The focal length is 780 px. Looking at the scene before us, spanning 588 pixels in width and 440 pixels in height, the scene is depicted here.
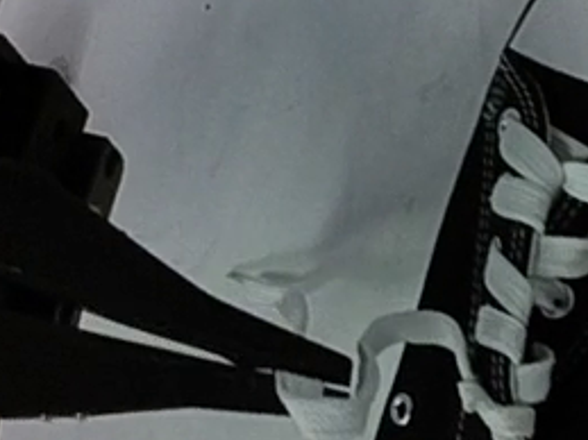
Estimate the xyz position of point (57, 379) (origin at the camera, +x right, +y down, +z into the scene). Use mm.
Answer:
(-46, 30, 143)

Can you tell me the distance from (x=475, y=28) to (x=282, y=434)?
6.48 inches

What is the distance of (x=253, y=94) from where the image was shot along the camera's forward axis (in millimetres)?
337

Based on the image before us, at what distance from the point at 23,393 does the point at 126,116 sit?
0.294 m

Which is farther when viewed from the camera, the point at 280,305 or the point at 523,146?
the point at 280,305

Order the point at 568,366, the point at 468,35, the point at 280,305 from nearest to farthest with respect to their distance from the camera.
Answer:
the point at 568,366
the point at 468,35
the point at 280,305

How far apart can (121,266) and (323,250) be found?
14.6cm

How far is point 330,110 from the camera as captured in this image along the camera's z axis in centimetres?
29.9

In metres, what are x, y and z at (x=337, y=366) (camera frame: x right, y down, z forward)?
(0.009, 0.031, 0.162)

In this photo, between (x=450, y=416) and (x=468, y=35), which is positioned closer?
(x=450, y=416)

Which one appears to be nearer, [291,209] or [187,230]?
[291,209]

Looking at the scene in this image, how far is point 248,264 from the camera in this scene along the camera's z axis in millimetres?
321

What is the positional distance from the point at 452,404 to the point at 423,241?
0.074 meters

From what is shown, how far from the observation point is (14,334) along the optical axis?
0.142 m

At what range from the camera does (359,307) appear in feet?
0.892

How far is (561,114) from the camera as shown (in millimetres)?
181

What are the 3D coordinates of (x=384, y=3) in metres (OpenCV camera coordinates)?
(0.033, -0.082, 0.288)

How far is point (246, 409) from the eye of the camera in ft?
0.515

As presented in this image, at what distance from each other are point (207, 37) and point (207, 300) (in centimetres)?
24.4

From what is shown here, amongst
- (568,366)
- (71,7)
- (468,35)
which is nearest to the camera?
(568,366)

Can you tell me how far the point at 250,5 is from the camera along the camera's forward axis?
1.154 ft

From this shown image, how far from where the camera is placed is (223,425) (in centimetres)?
31.8
